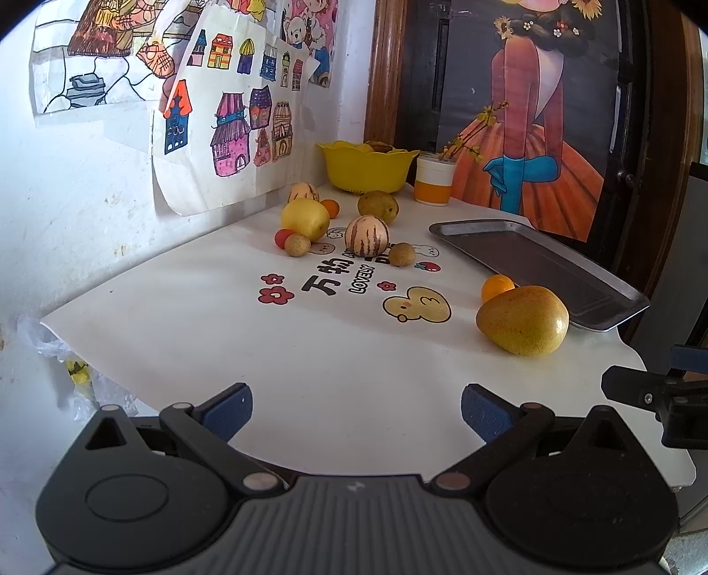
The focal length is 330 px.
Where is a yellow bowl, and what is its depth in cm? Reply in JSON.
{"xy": [357, 168], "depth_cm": 59.5}
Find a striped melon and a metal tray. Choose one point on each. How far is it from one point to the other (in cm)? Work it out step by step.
Striped melon: pixel (367, 234), depth: about 35.0 cm
Metal tray: pixel (598, 300), depth: about 32.6 cm
Difference in the image plane: about 29.5 cm
Depth difference = 35.0 - 32.6 = 2.4 cm
Distance = sqrt(difference in the image plane^2 + depth difference^2) = sqrt(29.5^2 + 2.4^2) = 29.6 cm
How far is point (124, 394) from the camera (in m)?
0.145
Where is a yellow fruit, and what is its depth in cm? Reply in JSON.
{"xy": [525, 320], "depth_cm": 21.3}
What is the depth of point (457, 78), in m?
0.773
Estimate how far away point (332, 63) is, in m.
0.586
